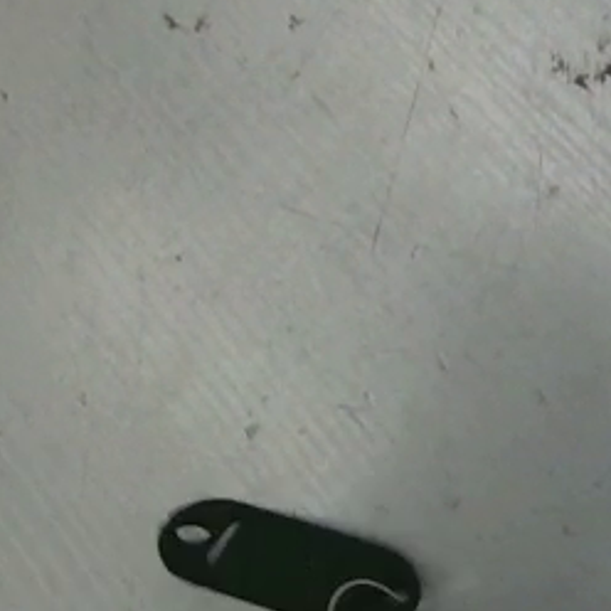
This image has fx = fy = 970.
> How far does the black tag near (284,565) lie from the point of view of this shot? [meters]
0.178 m
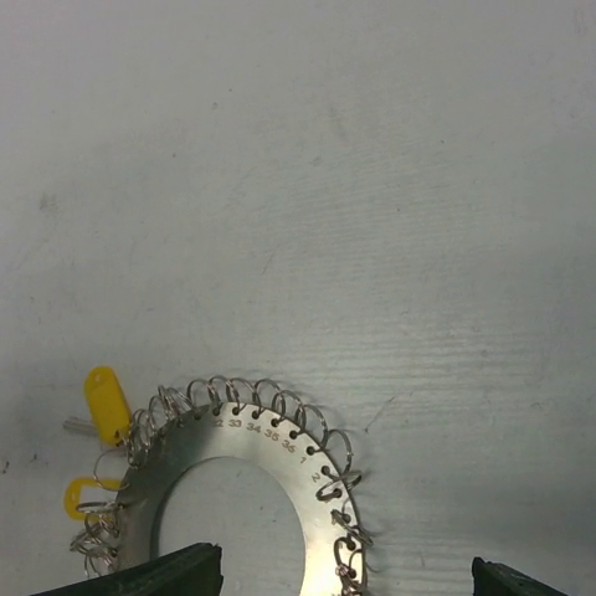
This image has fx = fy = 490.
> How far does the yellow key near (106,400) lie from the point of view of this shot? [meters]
0.270 m
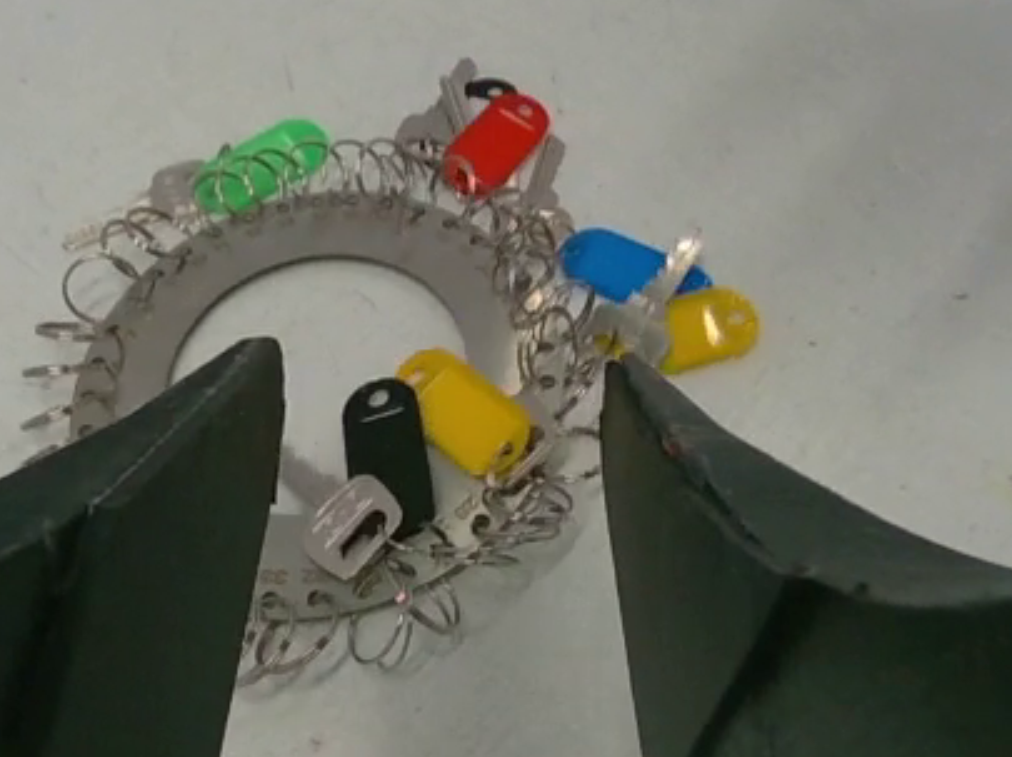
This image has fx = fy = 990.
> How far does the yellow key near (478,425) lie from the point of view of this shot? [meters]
0.260 m
